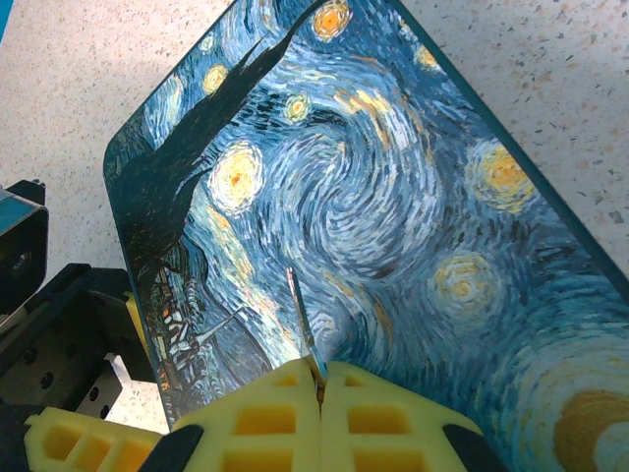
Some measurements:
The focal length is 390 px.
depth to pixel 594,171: 13.7 centimeters
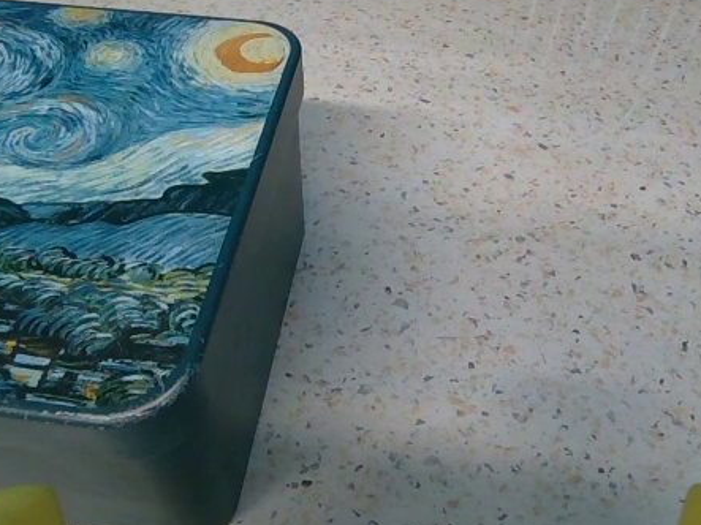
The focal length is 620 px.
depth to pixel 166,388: 10.7 centimeters
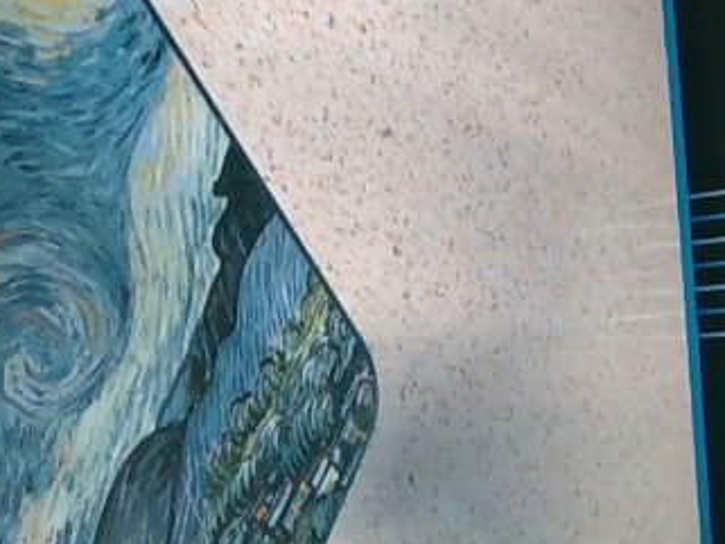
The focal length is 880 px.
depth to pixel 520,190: 43.1 centimeters
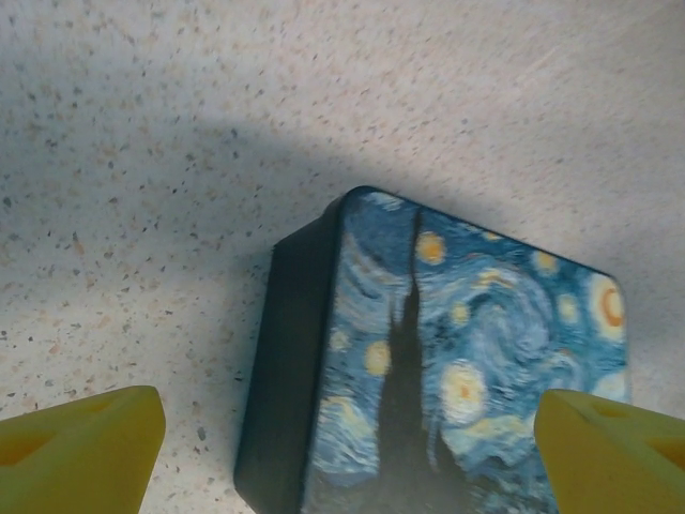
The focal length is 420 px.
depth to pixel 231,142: 20.9 centimeters
